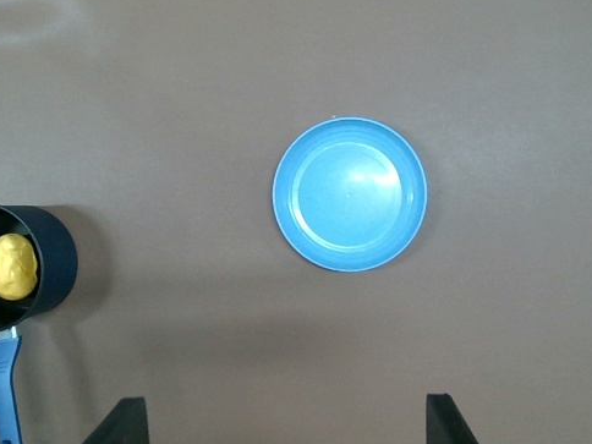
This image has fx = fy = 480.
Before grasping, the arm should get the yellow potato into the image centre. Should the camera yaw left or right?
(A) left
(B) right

(A)

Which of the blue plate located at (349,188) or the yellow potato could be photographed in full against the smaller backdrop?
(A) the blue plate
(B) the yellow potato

(B)

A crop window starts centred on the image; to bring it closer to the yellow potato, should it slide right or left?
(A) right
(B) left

(B)

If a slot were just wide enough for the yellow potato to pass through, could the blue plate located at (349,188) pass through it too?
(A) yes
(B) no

(B)

